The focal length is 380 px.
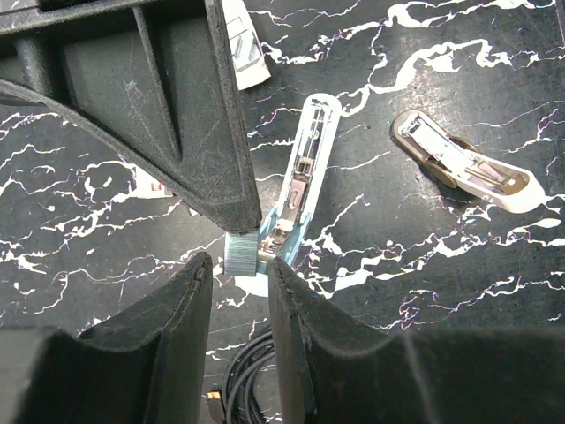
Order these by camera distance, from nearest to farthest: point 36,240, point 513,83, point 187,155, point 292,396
point 292,396 < point 187,155 < point 513,83 < point 36,240

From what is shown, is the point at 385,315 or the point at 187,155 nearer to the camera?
the point at 187,155

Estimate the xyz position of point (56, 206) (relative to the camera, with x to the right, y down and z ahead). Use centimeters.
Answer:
(-22.0, -0.6, 35.0)

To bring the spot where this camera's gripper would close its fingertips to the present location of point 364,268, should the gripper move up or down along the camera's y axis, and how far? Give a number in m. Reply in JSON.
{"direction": "down", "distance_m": 0.026}

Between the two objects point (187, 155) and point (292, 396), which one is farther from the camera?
point (187, 155)

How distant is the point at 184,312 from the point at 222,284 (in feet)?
0.821

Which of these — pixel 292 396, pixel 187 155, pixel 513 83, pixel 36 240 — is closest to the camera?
pixel 292 396

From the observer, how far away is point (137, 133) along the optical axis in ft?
0.412

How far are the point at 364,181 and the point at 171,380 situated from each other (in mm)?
264

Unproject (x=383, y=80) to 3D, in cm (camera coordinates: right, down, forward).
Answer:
(7.8, -10.2, 30.7)

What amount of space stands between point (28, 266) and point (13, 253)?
0.071 ft

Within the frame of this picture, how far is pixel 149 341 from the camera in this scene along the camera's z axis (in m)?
0.062

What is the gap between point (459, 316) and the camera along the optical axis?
305 millimetres

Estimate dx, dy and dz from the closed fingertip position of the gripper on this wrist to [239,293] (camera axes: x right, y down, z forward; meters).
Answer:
(-0.020, 0.052, 0.180)

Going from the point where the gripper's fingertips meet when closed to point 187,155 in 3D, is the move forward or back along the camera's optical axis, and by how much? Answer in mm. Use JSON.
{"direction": "back", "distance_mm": 20}

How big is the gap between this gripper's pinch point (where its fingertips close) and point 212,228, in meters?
0.187

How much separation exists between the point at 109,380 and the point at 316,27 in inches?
12.59

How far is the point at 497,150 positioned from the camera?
298mm

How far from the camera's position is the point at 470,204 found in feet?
0.989

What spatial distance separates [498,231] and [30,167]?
1.367 feet

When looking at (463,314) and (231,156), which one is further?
(463,314)

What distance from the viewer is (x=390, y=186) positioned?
0.309m

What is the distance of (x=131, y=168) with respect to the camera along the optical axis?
13.31 inches

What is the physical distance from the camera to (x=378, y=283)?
12.29 inches

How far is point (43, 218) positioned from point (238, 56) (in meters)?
0.243

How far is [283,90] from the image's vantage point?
317 mm

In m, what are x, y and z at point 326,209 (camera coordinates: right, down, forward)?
(0.035, -0.002, 0.316)
